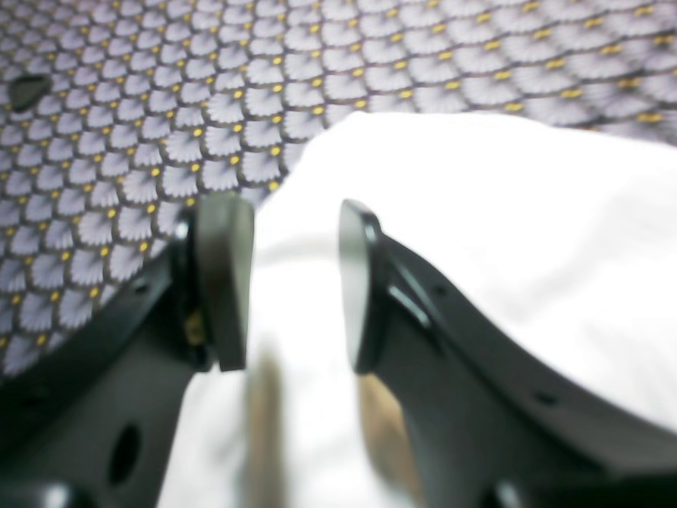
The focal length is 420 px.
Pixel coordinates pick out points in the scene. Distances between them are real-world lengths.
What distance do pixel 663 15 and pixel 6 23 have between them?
59.2cm

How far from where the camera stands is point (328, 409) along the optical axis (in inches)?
6.77

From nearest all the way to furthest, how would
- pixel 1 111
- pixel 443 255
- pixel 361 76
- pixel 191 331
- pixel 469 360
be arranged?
pixel 469 360
pixel 191 331
pixel 443 255
pixel 361 76
pixel 1 111

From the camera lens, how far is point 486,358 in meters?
0.066

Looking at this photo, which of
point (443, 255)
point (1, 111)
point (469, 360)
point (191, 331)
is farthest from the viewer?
point (1, 111)

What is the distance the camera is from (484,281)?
0.189 meters

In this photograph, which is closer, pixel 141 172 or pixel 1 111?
pixel 141 172

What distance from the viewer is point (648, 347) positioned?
16.9 centimetres

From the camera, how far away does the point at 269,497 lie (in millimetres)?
161

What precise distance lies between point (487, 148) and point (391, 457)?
155mm

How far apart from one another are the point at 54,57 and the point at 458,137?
0.390 m

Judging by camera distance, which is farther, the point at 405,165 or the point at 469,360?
the point at 405,165

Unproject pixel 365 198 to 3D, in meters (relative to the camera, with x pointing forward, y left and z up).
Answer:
(0.219, -0.013, 0.029)

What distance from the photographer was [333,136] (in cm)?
24.4

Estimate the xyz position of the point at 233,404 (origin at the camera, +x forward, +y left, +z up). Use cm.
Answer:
(17.9, 4.6, -6.7)

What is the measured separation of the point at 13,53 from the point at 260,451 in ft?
1.565

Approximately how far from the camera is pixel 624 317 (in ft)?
0.576

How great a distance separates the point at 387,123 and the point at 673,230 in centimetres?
13.9

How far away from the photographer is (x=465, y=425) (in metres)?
0.068

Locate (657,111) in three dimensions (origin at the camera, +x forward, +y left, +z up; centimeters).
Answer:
(21.7, -15.2, 6.8)

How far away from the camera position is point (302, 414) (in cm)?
17.2

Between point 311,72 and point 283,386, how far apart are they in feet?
0.679

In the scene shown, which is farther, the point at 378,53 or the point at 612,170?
the point at 378,53
